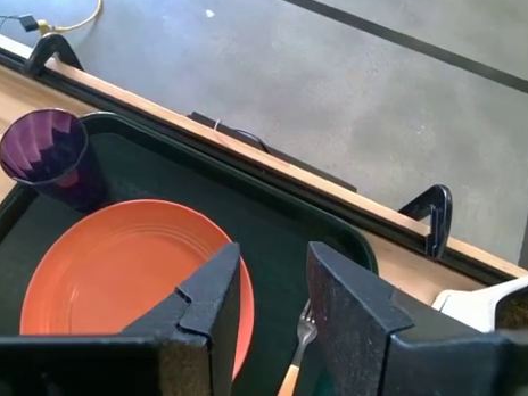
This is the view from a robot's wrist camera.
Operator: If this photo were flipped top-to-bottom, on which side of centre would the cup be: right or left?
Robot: left
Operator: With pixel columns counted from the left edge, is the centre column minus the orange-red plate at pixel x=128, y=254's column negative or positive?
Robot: positive
